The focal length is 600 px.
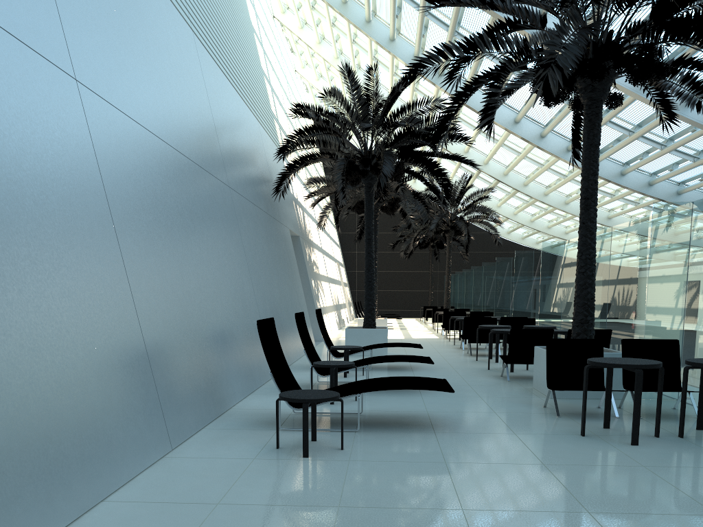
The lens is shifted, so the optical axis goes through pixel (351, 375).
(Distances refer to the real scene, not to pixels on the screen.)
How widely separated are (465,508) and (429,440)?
6.19ft

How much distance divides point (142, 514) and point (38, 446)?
764mm

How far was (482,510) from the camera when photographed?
12.9ft

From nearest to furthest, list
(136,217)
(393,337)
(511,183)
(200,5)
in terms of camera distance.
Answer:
1. (136,217)
2. (200,5)
3. (393,337)
4. (511,183)

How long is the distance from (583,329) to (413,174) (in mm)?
7784

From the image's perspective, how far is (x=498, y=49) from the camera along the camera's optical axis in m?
8.32

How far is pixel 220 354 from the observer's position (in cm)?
754

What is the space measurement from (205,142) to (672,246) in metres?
6.81

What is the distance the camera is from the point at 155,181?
6491 millimetres

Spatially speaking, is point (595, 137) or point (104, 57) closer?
point (104, 57)

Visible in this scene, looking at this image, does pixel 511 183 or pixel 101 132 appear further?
pixel 511 183

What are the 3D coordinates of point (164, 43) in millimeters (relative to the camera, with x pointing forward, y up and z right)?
(7958, 4406, -2487)

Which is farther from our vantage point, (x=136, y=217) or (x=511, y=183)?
(x=511, y=183)

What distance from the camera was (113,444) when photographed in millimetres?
4410

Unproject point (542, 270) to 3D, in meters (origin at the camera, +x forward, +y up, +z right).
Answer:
(13.58, 2.38, 4.32)

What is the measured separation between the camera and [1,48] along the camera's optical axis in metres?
4.02

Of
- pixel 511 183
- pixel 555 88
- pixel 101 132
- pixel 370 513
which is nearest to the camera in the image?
pixel 370 513

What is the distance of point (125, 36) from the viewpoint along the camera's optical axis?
6528 mm

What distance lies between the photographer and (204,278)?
7546 millimetres

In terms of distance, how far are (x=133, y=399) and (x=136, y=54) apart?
14.0 ft

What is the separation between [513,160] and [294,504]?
905 inches

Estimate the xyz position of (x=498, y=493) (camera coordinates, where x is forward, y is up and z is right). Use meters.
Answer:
(4.29, -0.85, 1.05)

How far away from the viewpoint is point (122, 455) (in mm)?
4507
